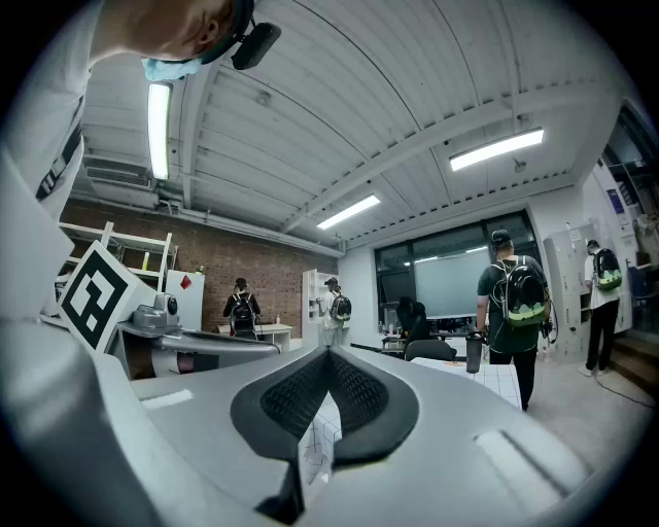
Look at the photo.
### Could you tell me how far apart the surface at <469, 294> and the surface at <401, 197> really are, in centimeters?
234 centimetres

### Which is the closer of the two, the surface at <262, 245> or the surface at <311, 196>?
The surface at <311, 196>

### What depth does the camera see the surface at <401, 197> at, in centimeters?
243 centimetres

